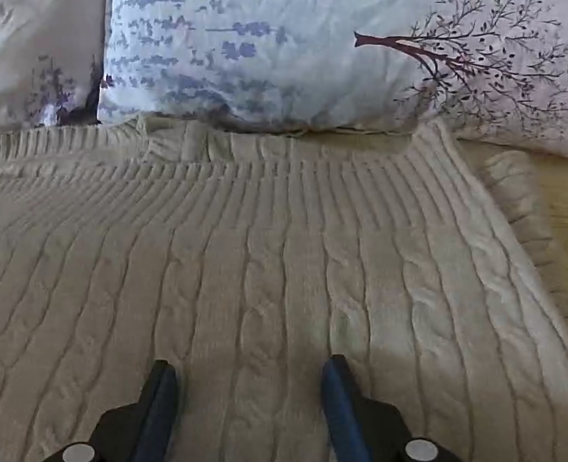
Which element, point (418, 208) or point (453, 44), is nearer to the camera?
point (418, 208)

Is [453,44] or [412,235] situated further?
[453,44]

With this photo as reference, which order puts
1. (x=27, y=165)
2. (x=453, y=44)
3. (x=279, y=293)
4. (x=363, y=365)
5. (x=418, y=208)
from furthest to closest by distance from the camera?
(x=27, y=165) → (x=453, y=44) → (x=418, y=208) → (x=279, y=293) → (x=363, y=365)

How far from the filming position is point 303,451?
0.099m

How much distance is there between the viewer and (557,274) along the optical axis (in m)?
0.143

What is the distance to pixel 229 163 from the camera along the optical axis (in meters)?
0.211

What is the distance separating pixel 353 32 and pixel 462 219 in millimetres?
108

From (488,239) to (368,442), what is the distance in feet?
0.316

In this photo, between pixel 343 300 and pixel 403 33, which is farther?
pixel 403 33

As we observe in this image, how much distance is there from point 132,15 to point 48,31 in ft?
0.225

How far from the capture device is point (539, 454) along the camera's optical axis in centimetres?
8.8

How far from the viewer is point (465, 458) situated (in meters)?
0.092

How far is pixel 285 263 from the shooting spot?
0.487ft

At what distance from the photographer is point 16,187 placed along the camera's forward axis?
0.211 m

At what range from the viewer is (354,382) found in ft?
0.338

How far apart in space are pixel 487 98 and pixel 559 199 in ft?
0.231

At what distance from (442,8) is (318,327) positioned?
0.551 feet

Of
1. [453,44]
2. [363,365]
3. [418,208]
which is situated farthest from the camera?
[453,44]

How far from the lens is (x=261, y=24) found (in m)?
0.200

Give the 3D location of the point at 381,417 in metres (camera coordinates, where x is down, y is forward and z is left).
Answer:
(0.042, 0.089, -0.023)

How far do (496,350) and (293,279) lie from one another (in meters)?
0.070

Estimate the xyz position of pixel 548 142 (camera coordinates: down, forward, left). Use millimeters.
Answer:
(-56, 220, -161)

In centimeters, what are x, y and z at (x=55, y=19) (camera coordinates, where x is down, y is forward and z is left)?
(-14.2, 22.5, 14.5)
